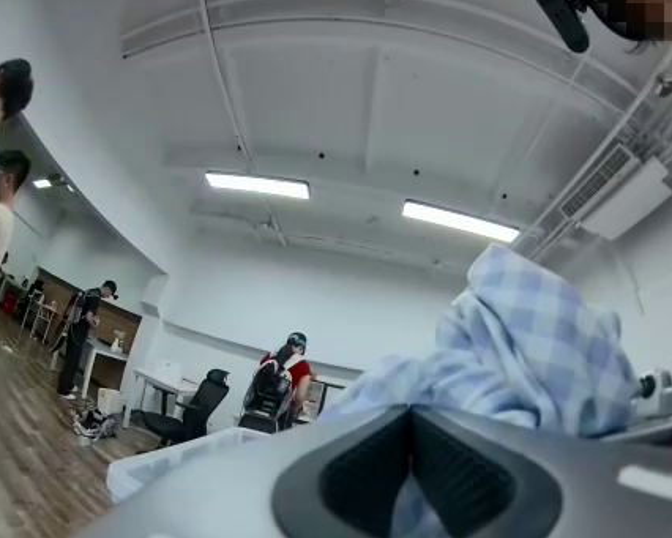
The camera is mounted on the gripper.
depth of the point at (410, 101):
174 cm.
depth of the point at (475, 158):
193 cm.
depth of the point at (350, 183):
239 cm.
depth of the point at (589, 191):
122 cm.
